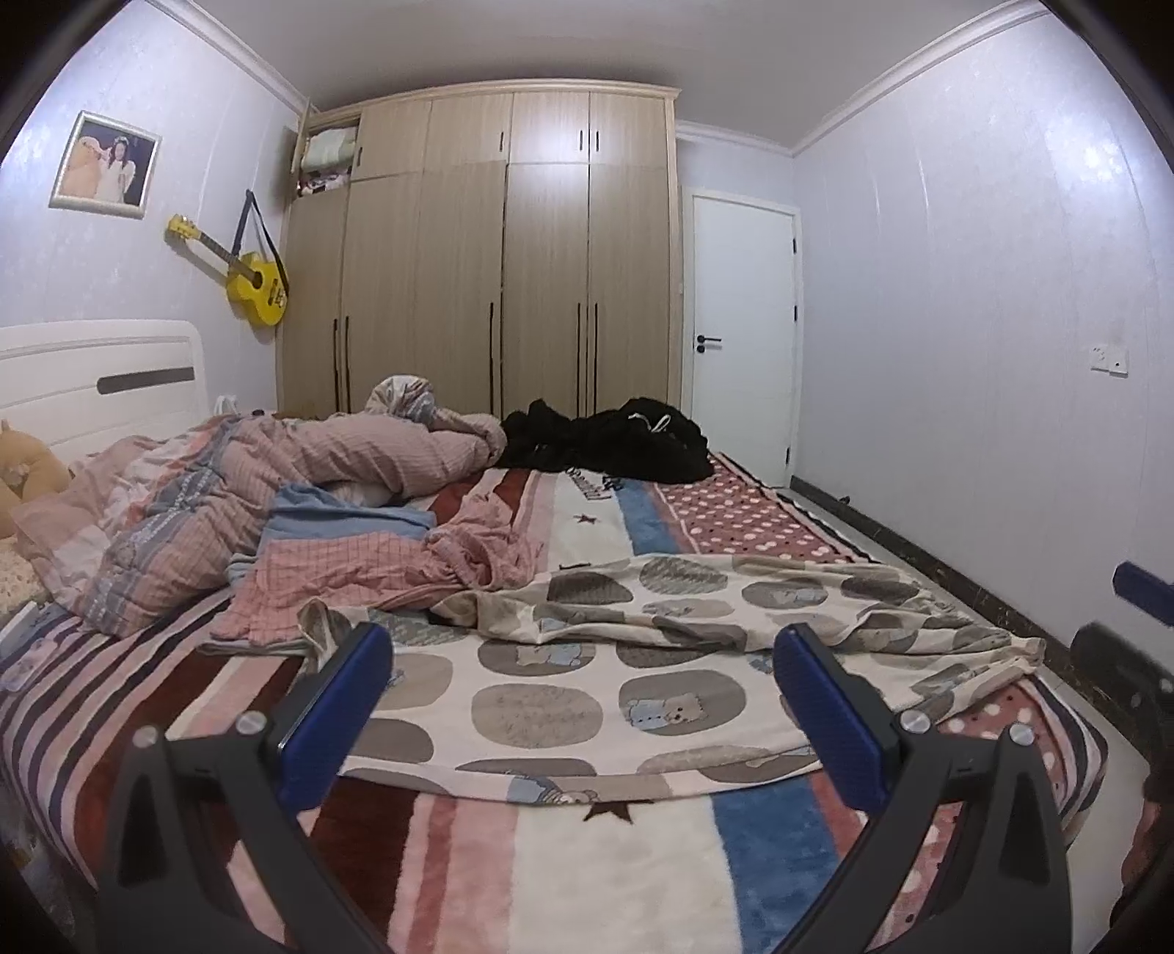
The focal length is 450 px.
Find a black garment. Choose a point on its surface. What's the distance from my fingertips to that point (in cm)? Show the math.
Where the fingertips would meet: pixel (582, 611), depth ~ 13.1 cm
Black garment: pixel (629, 442), depth ~ 113.9 cm
Ahead = object depth - fingertip depth = 113.9 - 13.1 = 100.8 cm
Right of the fingertips ~ 11.8 cm
Down from the fingertips ~ -16.7 cm
Straight-line distance = sqrt(ahead**2 + right**2 + down**2) = sqrt(100.8**2 + 11.8**2 + (-16.7)**2) = 102.9 cm
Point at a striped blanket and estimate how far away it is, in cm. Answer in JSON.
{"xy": [588, 875], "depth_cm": 21.0}
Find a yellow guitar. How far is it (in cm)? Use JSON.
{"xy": [254, 279], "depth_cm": 158.1}
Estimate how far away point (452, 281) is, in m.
1.97
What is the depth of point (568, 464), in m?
1.25
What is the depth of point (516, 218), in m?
1.91
